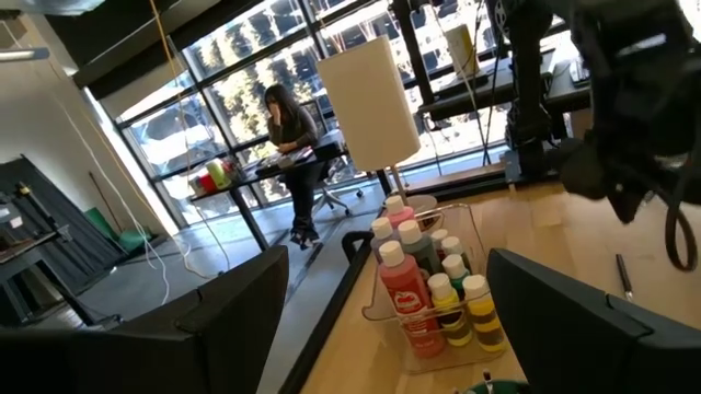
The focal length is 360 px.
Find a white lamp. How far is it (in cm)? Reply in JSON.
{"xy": [362, 80], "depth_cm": 68.9}
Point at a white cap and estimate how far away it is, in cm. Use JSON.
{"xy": [410, 231], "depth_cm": 46.9}
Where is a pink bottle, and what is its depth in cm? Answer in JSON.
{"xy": [400, 275], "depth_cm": 43.5}
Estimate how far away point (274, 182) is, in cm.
415.3
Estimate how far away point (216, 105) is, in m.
3.99
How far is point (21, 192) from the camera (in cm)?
240.6
